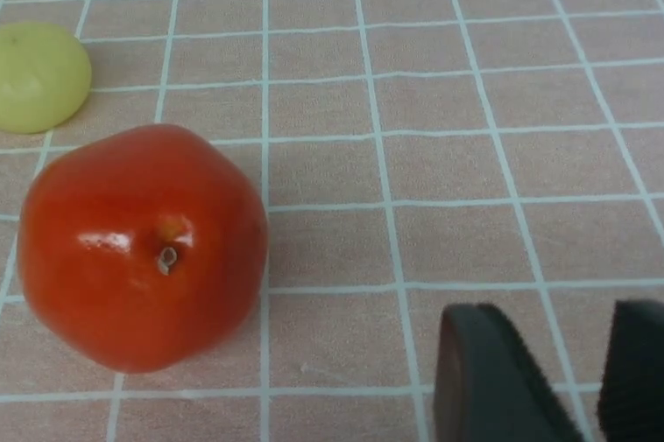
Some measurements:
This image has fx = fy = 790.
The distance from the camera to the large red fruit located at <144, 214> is 22.1 centimeters.
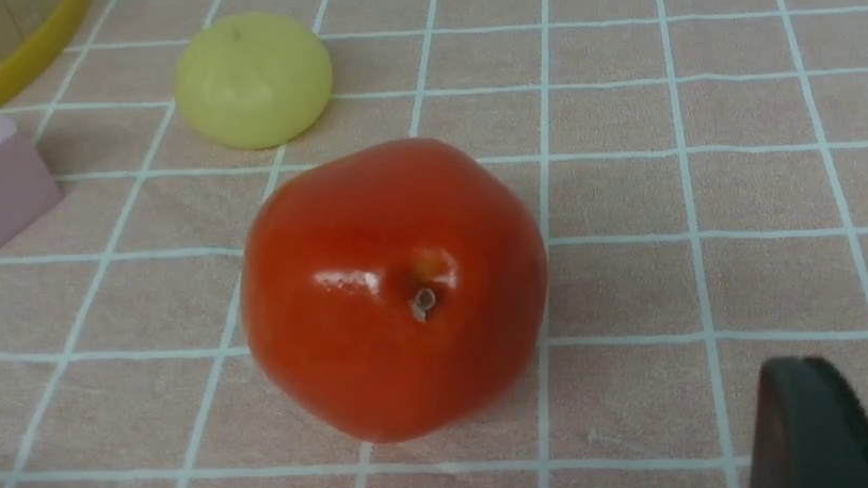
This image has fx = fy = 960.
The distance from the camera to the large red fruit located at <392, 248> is 22.0 centimeters.
